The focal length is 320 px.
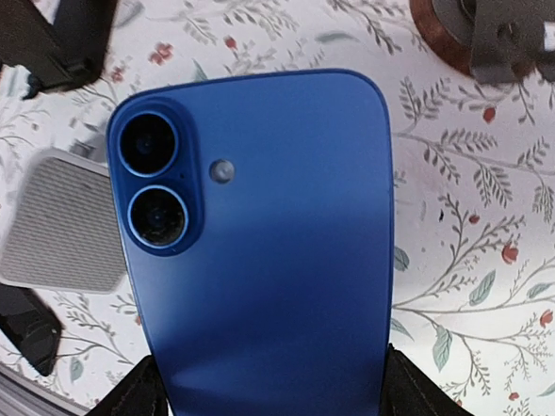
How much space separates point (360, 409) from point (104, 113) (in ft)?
0.73

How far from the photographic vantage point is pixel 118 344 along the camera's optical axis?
7.65 inches

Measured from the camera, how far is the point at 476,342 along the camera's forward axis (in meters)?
0.15

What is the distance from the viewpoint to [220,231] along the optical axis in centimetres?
7.5

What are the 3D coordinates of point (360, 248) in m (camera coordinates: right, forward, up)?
(0.020, 0.077, -0.010)

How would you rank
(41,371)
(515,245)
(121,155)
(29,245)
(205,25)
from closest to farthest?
1. (121,155)
2. (29,245)
3. (515,245)
4. (205,25)
5. (41,371)

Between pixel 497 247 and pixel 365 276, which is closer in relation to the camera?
pixel 365 276

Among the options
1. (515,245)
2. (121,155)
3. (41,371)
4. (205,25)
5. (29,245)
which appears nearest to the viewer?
(121,155)

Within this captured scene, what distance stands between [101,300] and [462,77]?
0.889 ft

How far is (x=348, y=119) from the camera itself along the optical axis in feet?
0.23

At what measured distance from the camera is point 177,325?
0.265ft

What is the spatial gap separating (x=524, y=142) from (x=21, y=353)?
1.386ft

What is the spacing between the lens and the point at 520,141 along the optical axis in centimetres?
14.7

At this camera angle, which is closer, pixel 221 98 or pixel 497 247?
pixel 221 98

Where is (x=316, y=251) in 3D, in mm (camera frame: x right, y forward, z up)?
(9, 77, -11)

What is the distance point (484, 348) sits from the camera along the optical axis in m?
0.15

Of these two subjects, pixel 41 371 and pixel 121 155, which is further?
pixel 41 371

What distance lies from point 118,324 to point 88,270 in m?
0.09

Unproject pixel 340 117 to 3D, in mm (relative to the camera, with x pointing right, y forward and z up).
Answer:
(14, 71, 21)

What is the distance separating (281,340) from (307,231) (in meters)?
0.03

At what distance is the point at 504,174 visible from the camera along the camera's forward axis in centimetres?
15.0

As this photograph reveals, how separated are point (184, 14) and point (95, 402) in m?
0.30

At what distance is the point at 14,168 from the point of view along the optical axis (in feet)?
0.69
